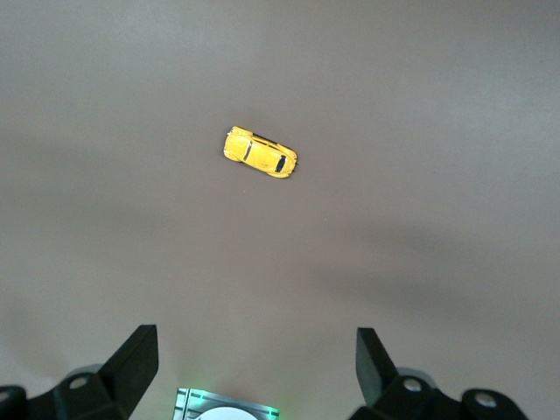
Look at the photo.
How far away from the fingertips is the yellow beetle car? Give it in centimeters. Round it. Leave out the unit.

35

